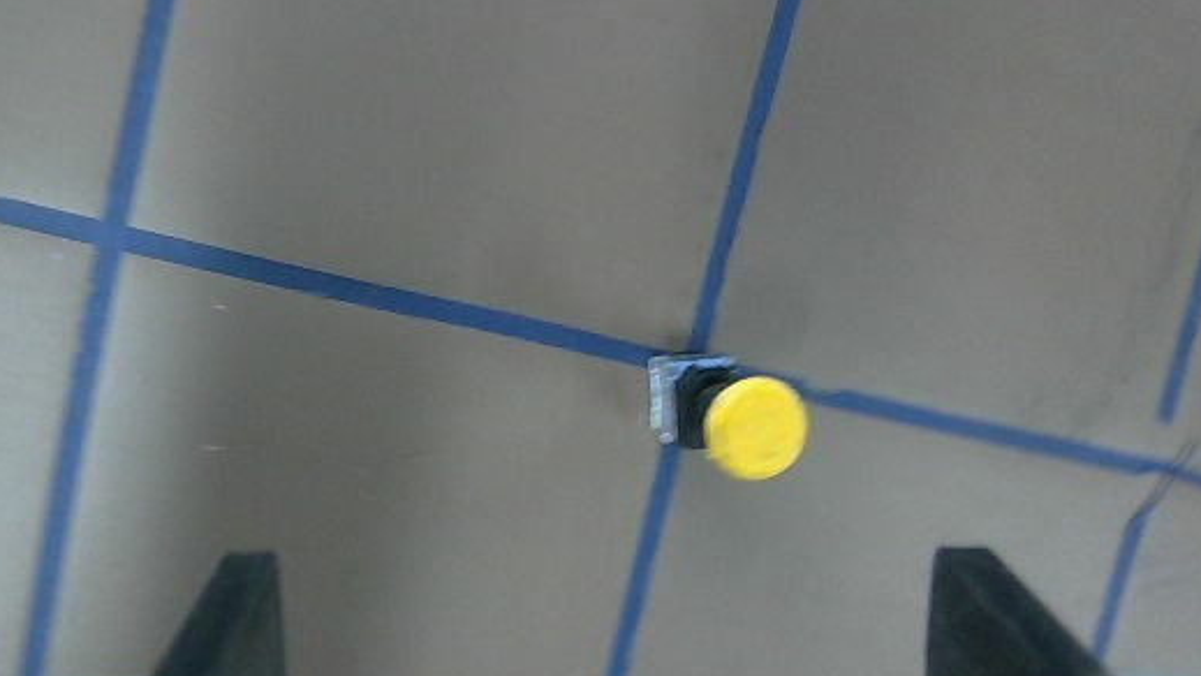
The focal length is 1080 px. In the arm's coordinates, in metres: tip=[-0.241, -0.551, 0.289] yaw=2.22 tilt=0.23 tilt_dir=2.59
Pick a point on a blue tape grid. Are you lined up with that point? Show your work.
Blue tape grid: at (114, 234)
Spot straight below the gripper: (417, 325)
Error right in the image ≈ -0.114 m
Error up in the image ≈ 0.040 m
Image right, in the arm's axes = (cos(yaw), sin(yaw)) = (cos(2.22), sin(2.22)) = (-0.605, 0.797)
Image up, in the arm's axes = (-sin(yaw), cos(yaw)) = (-0.797, -0.605)
Move = error right · image right + error up · image up = -0.114 · (-0.605, 0.797) + 0.040 · (-0.797, -0.605) = (0.037, -0.115) m
Goal = tip + move = (-0.241, -0.551) + (0.037, -0.115) = (-0.204, -0.666) m
Distance to move = √(0.037² + (-0.115)²) = 0.121 m
Lined up (within 0.02 m)? 0.121 ≥ 0.02, so no
